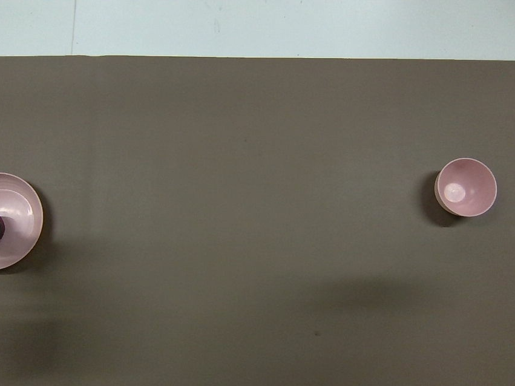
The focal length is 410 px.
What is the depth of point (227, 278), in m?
0.862
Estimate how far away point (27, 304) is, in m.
0.847
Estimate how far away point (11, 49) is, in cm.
93.5
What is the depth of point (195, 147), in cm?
90.0
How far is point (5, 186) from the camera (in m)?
0.872
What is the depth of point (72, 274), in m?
0.853
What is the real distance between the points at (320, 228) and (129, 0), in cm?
67.7
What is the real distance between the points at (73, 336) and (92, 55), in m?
0.612
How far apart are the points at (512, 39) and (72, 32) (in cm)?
100.6
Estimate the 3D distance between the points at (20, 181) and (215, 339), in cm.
52.6
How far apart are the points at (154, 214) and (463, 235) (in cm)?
66.1
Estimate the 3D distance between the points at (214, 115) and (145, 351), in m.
0.522
